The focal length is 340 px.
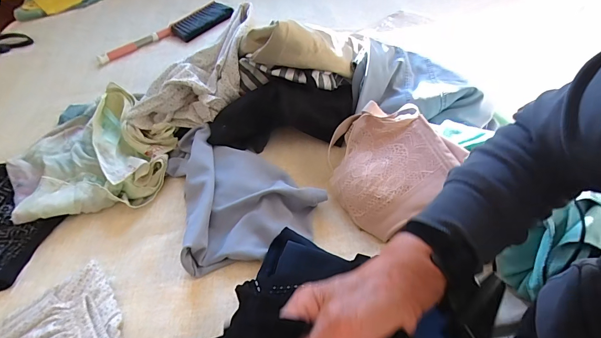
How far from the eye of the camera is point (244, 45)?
648mm

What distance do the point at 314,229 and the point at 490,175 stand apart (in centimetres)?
30.7

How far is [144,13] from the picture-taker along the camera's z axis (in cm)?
102.6

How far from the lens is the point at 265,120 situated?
0.655 m

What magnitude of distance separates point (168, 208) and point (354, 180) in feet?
1.074

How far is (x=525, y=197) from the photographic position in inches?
12.19

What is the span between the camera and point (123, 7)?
103.8 centimetres

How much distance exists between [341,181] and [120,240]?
0.387 meters

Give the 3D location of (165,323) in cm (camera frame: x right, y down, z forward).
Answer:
(-18.6, 21.3, 47.2)

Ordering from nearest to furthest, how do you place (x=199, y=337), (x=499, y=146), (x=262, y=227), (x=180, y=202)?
(x=499, y=146)
(x=199, y=337)
(x=262, y=227)
(x=180, y=202)

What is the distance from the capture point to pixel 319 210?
1.923 ft

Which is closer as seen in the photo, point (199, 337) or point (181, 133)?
point (199, 337)

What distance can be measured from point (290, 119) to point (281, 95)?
0.049 meters

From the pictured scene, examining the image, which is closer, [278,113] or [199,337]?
[199,337]

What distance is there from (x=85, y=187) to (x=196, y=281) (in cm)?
28.4

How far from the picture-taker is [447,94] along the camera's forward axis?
24.12 inches

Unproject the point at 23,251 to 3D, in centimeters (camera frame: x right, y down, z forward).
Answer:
(-45.1, 13.5, 55.6)

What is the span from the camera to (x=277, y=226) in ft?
1.785

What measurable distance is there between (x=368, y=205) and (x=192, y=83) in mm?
398

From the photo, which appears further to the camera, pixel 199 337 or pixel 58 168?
pixel 58 168

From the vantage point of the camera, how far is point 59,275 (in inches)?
21.13

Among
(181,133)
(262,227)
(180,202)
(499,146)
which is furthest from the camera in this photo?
(181,133)

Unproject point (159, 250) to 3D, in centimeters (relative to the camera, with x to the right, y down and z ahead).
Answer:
(-22.6, 13.1, 54.8)
